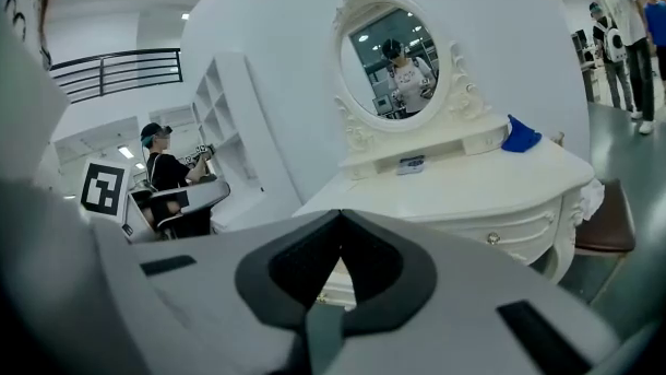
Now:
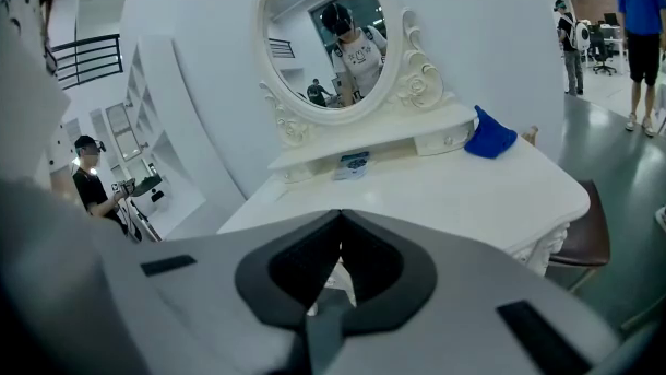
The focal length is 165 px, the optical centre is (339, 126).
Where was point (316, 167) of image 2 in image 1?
[380, 166]
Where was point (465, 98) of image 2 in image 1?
[500, 109]
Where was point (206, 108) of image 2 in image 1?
[277, 117]
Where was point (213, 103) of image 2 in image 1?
[284, 113]
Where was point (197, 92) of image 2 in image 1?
[268, 103]
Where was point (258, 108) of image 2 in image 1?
[328, 118]
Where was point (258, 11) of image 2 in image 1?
[335, 40]
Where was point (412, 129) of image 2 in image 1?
[459, 134]
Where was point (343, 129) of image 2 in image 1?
[403, 136]
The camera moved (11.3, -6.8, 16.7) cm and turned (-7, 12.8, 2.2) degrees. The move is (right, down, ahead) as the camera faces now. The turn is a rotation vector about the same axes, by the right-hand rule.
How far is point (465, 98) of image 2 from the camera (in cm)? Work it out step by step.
In image 1: (500, 109)
Lens distortion: too large to triangulate
Depth: about 46.5 cm
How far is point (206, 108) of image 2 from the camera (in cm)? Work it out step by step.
In image 1: (277, 117)
Lens distortion: too large to triangulate
Depth: about 87.8 cm
